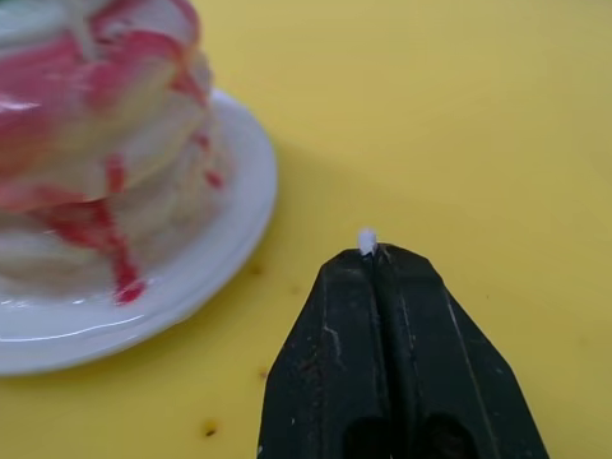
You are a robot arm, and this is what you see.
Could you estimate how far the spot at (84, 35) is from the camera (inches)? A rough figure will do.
Estimated at 4 inches.
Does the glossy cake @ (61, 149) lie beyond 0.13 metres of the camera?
No.
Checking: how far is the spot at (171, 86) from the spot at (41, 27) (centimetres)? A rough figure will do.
approx 3 centimetres
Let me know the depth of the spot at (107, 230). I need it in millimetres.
122 millimetres, roughly.
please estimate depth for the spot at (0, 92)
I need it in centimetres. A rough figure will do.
9 centimetres, roughly.
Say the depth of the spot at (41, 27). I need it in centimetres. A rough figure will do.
The depth is 10 centimetres.
